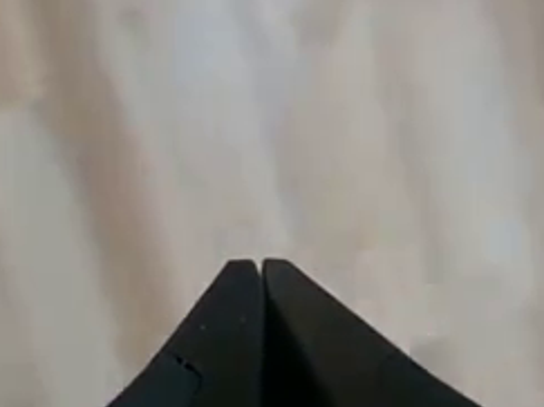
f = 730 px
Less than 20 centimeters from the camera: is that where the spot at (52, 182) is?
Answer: No.
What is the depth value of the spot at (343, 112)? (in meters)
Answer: Around 0.369 meters.
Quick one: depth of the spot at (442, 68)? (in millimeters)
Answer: Around 376 millimeters.
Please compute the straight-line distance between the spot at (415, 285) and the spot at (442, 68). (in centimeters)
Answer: Around 11.1 centimeters.
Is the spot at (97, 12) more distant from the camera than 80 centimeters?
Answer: No.
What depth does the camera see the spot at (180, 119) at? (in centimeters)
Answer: Around 35.6 centimeters.
